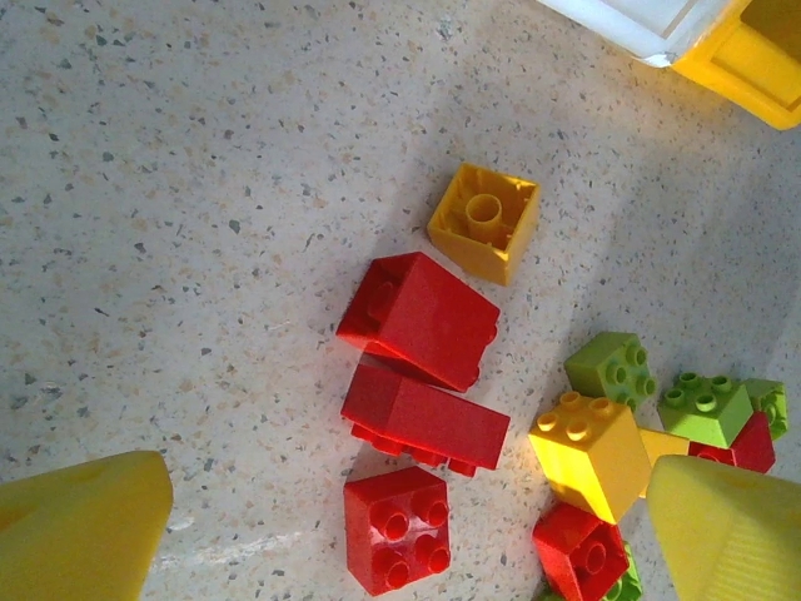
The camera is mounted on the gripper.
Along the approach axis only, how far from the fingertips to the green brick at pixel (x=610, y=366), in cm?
Approximately 11.3 cm.

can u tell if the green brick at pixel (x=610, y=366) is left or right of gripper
Right.

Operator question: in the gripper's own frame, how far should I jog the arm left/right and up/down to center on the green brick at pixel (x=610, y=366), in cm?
9.0 cm right, then 5.1 cm down.

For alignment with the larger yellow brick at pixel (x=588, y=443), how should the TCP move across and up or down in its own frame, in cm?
7.2 cm right, then 6.6 cm down.

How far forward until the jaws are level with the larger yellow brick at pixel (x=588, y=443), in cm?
Approximately 8.0 cm.

